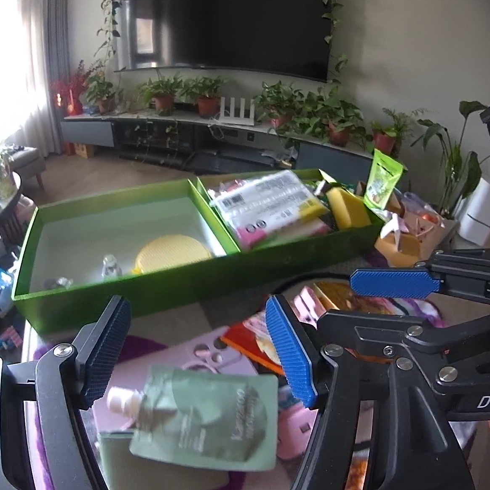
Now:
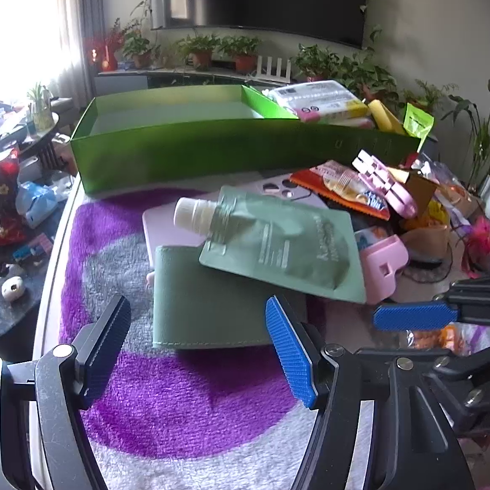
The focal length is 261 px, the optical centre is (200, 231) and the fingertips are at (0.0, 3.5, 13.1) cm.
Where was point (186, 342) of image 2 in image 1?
out of view
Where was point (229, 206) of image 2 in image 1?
[154, 395]
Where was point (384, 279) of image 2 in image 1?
[302, 436]
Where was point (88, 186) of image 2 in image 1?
[38, 325]
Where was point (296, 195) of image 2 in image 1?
[226, 358]
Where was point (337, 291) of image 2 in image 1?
[247, 463]
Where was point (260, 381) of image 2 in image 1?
out of view
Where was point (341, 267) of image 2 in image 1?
[254, 440]
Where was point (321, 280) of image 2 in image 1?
[233, 457]
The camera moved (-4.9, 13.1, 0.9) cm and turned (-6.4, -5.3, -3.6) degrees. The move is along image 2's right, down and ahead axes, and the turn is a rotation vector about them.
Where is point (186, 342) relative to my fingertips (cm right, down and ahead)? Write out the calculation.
Same point in image 1: out of view, so can't triangulate
Depth ≈ 14.3 cm
Right of the camera ≈ -0.8 cm
Down from the camera ≈ 6.5 cm
From the fingertips = (right, down, depth) − fingertips = (-0.8, 6.5, 14.3) − (0.0, 3.5, 13.1) = (-0.8, 3.0, 1.2) cm
If I closed now, would that point be between the fingertips? no
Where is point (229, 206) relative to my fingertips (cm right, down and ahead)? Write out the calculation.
Same point in image 1: (154, 395)
Lens distortion: too large to triangulate
Depth ≈ 20.0 cm
Right of the camera = (x − centre x) × depth ÷ focal length = (229 − 200) × 20.0 ÷ 261 = 2.2 cm
Down from the camera = (y − centre y) × depth ÷ focal length = (206 − 231) × 20.0 ÷ 261 = -1.9 cm
From the fingertips = (right, down, depth) − fingertips = (2.2, -1.9, 20.0) − (0.0, 3.5, 13.1) = (2.2, -5.4, 6.9) cm
If I closed now, would that point be between the fingertips? no
